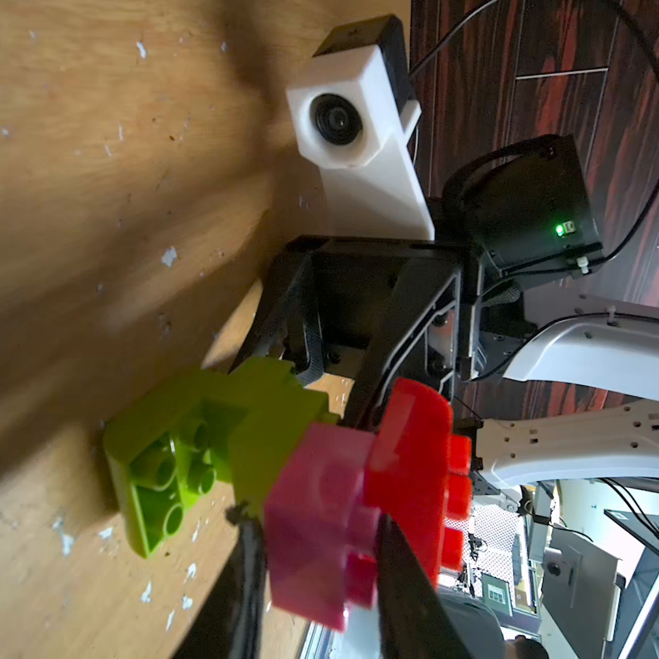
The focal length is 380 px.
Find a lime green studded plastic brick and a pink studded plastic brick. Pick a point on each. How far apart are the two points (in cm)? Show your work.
Lime green studded plastic brick: pixel (218, 427), depth ≈ 12.8 cm
Pink studded plastic brick: pixel (302, 560), depth ≈ 10.4 cm
Offset across the image ≈ 4.0 cm
Depth offset = 12.8 − 10.4 = 2.4 cm
Distance = √(offset across the image² + depth offset²) = √(4.0² + 2.4²) = 4.7 cm
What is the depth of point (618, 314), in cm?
28.3
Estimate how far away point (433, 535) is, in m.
0.112
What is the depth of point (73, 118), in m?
0.096
